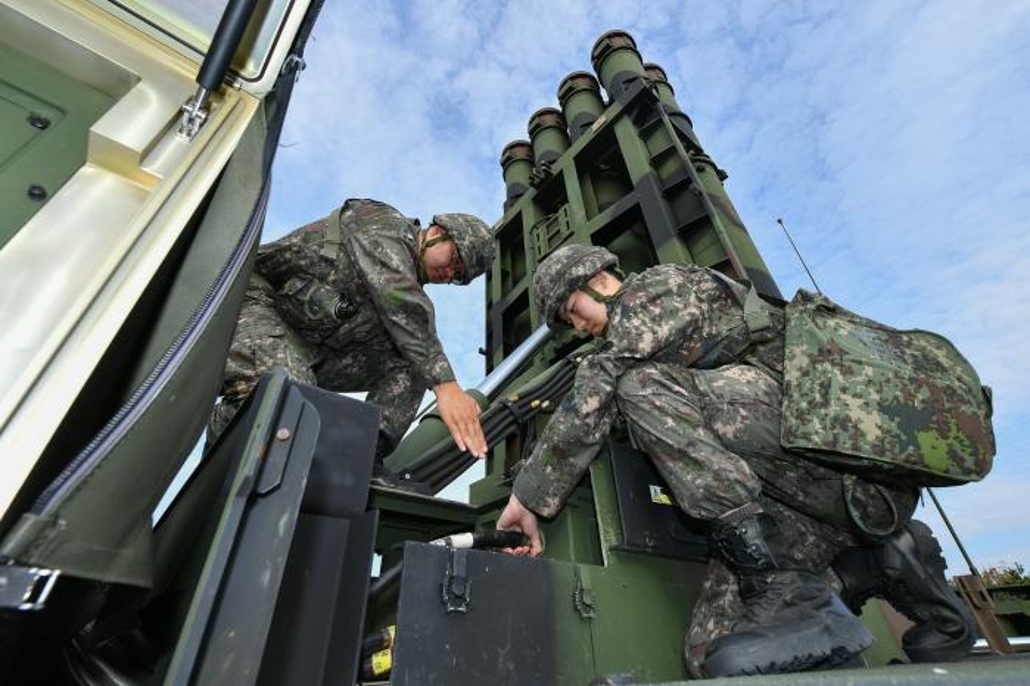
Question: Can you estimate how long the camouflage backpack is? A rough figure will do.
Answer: 0.5m

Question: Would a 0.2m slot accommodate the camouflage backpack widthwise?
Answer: no

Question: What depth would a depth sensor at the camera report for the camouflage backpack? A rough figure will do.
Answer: 1.2m

